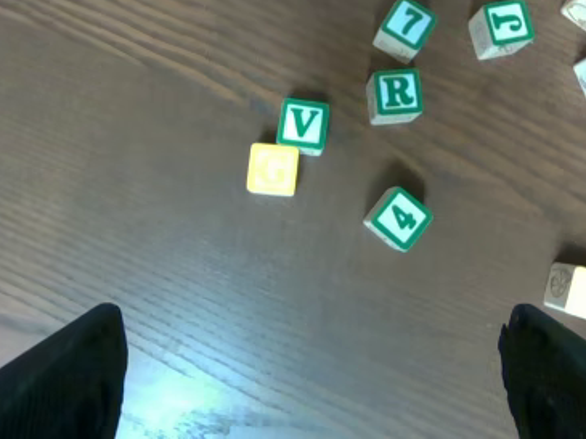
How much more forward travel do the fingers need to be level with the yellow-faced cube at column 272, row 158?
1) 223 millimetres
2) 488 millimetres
1
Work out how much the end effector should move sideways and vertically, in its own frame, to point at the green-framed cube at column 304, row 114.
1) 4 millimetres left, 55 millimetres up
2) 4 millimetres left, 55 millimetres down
2
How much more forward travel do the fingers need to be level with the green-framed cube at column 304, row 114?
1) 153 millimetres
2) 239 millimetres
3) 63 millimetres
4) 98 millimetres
2
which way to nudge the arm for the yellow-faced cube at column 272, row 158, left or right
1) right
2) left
2
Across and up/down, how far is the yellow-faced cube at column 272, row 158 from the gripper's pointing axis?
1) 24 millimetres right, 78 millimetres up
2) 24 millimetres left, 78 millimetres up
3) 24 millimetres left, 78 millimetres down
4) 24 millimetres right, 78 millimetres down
3
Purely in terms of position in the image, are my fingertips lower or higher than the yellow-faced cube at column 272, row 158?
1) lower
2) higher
1
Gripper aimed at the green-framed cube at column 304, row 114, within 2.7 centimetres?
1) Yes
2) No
2
